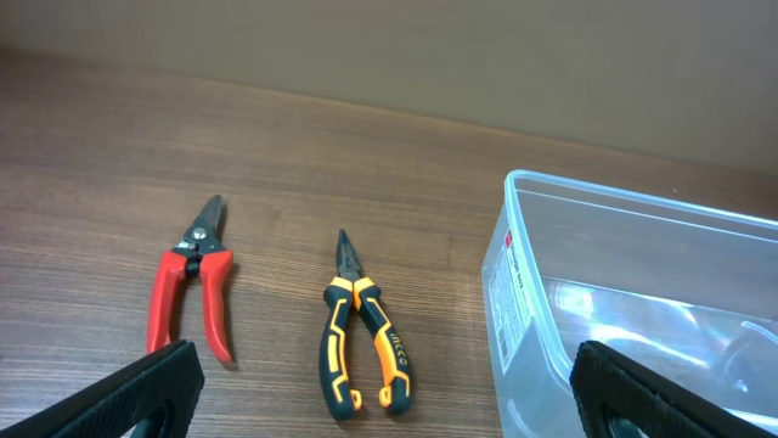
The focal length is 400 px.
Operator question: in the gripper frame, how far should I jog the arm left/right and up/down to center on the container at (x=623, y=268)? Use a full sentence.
To line the gripper up with the container at (x=623, y=268) in its own frame, it should move 20.7cm right and 11.9cm down.

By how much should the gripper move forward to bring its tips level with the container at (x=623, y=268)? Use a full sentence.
Ignoring sideways offset, the container at (x=623, y=268) is ahead of the fingertips along the gripper's pointing direction by 22.3cm.

